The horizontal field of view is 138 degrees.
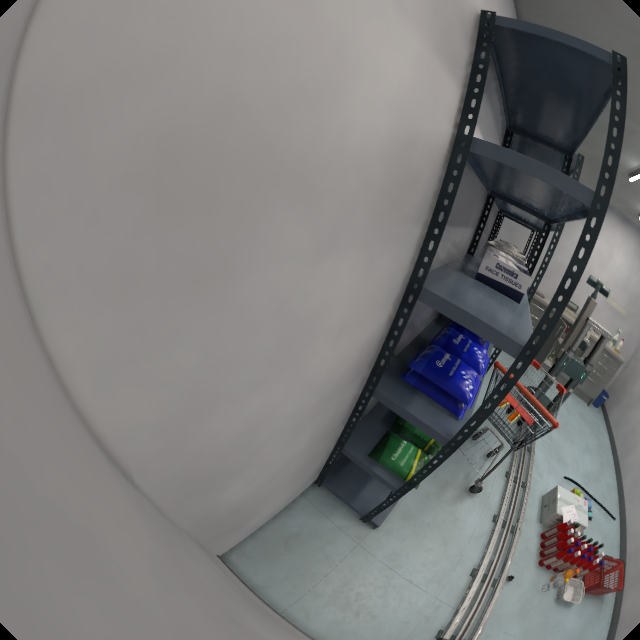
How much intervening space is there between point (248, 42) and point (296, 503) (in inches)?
64.52

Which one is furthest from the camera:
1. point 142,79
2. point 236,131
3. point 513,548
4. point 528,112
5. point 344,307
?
point 513,548

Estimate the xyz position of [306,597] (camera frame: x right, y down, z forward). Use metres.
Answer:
(-0.064, 1.315, 0.762)

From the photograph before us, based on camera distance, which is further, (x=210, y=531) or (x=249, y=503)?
(x=249, y=503)

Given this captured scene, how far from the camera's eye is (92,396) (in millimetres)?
173

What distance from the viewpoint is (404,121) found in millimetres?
309

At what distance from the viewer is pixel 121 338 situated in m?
0.180

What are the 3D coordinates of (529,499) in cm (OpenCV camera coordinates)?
(164.5, 141.0, 127.5)

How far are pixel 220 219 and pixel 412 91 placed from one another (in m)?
0.354

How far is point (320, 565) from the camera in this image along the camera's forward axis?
925 millimetres

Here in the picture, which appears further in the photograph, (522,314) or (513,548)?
(513,548)

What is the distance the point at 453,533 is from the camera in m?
1.109

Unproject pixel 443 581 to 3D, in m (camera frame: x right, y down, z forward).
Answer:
(0.686, 1.452, 0.840)

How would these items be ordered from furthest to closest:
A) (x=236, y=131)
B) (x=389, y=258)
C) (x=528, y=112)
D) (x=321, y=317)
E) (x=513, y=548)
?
1. (x=513, y=548)
2. (x=528, y=112)
3. (x=389, y=258)
4. (x=321, y=317)
5. (x=236, y=131)

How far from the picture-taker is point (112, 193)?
12.3 cm

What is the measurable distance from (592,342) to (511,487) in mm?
2592

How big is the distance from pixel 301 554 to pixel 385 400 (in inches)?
38.21

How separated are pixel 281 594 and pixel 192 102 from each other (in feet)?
5.169

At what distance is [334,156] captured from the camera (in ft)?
0.846

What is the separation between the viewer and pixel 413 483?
2.778 ft

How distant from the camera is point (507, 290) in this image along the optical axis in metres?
0.791

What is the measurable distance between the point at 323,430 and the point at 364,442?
0.388m

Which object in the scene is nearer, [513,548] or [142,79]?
[142,79]
